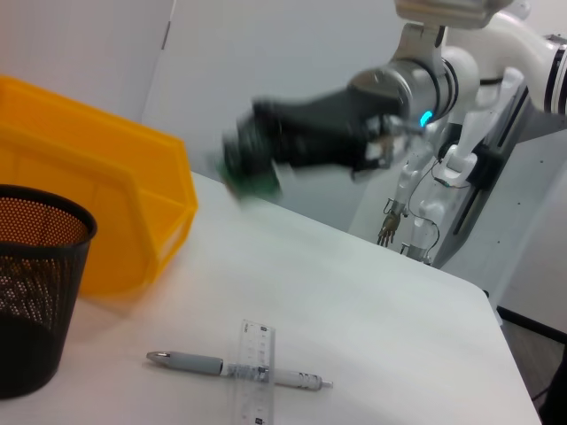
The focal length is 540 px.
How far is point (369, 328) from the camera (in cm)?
56.1
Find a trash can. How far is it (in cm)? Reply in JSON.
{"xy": [107, 196], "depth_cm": 40.4}
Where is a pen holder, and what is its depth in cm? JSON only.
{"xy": [35, 283], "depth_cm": 29.8}
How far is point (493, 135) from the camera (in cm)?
194.2
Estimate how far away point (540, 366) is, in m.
2.48
